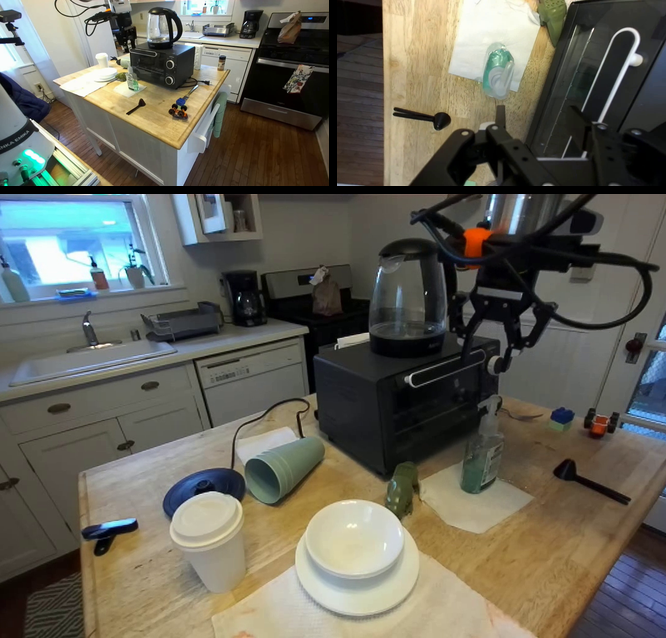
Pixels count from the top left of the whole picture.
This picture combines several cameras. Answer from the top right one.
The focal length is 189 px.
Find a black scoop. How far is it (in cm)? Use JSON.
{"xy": [442, 120], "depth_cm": 38.8}
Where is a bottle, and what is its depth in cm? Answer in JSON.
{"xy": [496, 75], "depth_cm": 24.4}
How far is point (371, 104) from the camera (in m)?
1.33
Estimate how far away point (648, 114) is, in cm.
19.7
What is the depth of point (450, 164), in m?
0.09
